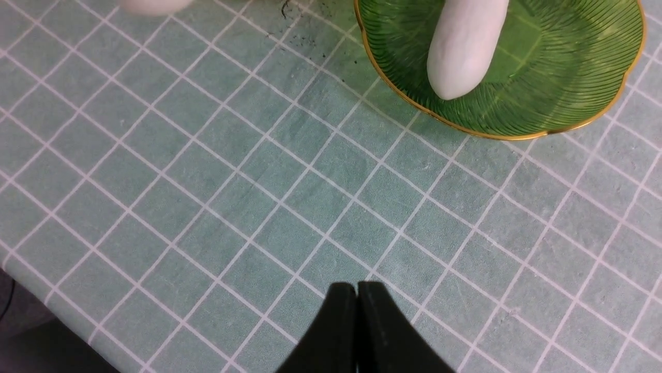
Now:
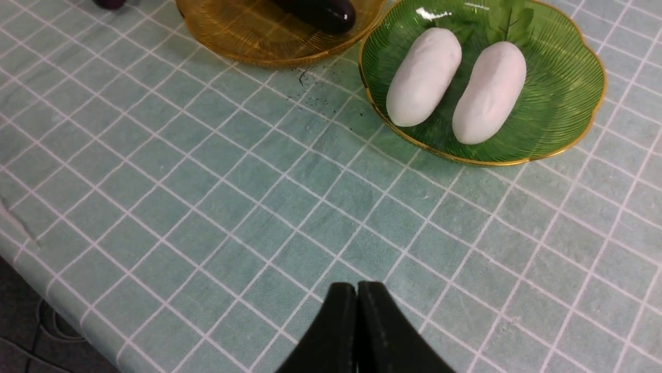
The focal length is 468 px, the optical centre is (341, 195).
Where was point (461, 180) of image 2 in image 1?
[466, 147]
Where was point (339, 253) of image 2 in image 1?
[328, 231]
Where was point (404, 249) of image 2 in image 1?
[400, 229]
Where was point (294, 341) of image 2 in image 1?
[280, 330]
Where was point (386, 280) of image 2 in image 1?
[378, 263]
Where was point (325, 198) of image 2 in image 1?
[312, 165]
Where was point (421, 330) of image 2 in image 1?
[414, 320]
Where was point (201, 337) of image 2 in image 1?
[179, 323]
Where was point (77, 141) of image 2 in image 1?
[19, 85]
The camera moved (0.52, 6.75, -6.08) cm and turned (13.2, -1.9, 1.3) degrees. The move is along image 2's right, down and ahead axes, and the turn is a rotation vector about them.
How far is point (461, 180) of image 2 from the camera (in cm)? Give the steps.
Match in image 1: (466, 147)
Lens distortion: small
Corrected for the turn = (466, 147) rotated by (-13.2, 1.9, -1.3) degrees = (483, 252)
Disparity in y = 252 - 180 = 72 px
Pixels from centre = 252 - 195 = 57 px
Depth = (focal length * move down - pixels from centre * move ahead) / disparity = (468 * 6.75 - 57 * (-6.08)) / 72 = (3159 - (-346.56)) / 72 = 3505.56 / 72 = 48.7 cm
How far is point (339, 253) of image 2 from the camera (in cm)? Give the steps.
Match in image 1: (328, 231)
Lens distortion: small
Corrected for the turn = (328, 231) rotated by (-13.2, 1.9, -1.3) degrees = (345, 344)
Disparity in y = 344 - 253 = 91 px
Pixels from centre = 344 - 195 = 149 px
Depth = (focal length * move down - pixels from centre * move ahead) / disparity = (468 * 6.75 - 149 * (-6.08)) / 91 = (3159 - (-905.92)) / 91 = 4064.92 / 91 = 44.7 cm
